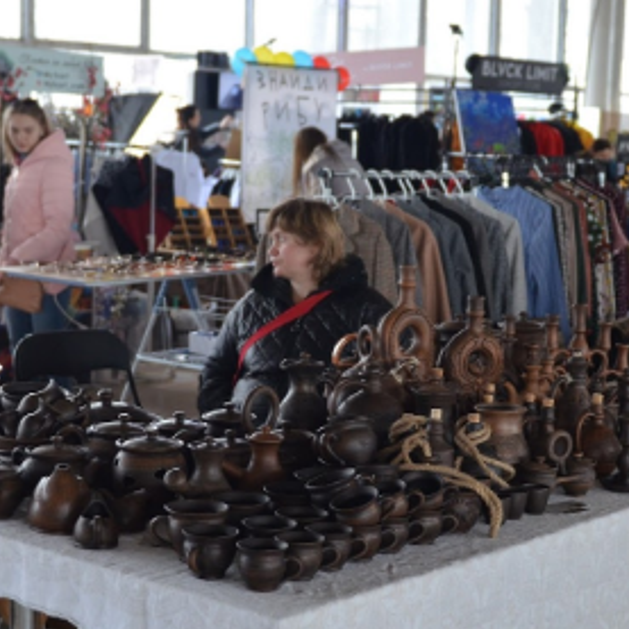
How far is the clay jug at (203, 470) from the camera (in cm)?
227.1
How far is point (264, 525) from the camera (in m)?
2.13
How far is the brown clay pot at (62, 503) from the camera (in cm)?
224.4
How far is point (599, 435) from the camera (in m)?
2.77
